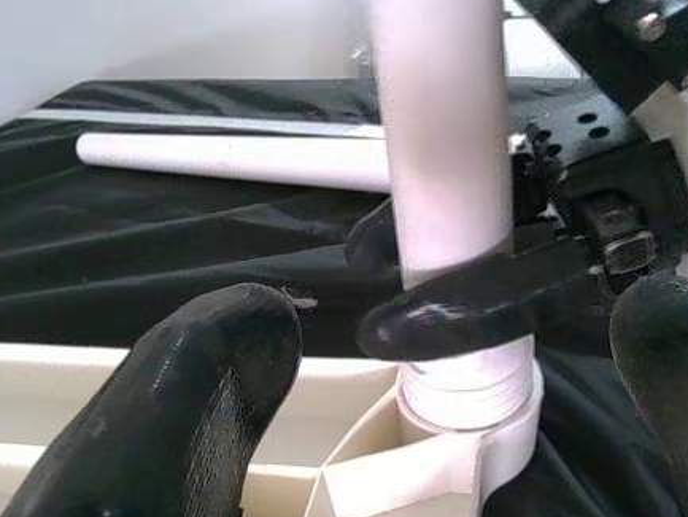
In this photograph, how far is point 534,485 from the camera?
8.58 inches

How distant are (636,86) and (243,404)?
131 mm

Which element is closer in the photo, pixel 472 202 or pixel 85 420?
pixel 85 420

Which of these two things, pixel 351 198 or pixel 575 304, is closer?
pixel 575 304

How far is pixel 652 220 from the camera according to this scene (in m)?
0.172

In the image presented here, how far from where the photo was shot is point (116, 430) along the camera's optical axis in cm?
6.3

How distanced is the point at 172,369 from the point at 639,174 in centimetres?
14.7

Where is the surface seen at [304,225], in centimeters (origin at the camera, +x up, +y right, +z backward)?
(1.8, -2.1, -36.9)

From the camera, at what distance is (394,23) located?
166 mm

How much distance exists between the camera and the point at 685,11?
5.58 inches

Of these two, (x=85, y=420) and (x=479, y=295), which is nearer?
(x=85, y=420)

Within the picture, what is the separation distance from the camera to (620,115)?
7.13 inches

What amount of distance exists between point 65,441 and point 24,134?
0.555 m

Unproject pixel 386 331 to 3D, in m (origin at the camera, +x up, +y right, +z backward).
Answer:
(-0.022, 0.014, -0.186)

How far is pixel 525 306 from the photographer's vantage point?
171 millimetres

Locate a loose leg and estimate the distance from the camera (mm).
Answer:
(228, 158), 427 mm

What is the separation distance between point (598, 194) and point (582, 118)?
0.100 ft

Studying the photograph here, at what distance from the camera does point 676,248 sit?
0.174 metres
